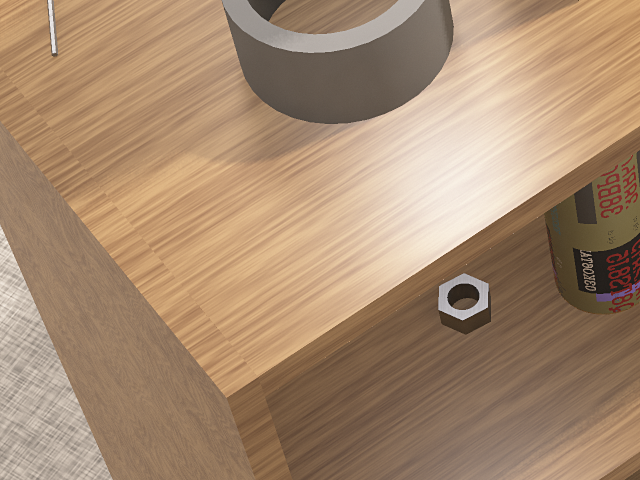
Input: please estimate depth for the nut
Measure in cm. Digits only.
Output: 135
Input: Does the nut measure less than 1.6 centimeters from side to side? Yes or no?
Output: No.
